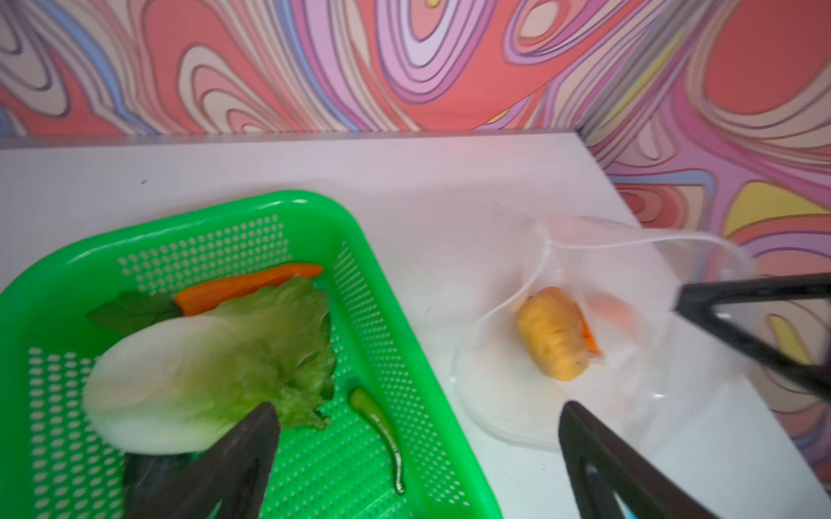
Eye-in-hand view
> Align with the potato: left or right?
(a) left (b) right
b
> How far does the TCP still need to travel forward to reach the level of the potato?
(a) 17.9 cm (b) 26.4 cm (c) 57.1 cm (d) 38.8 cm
a
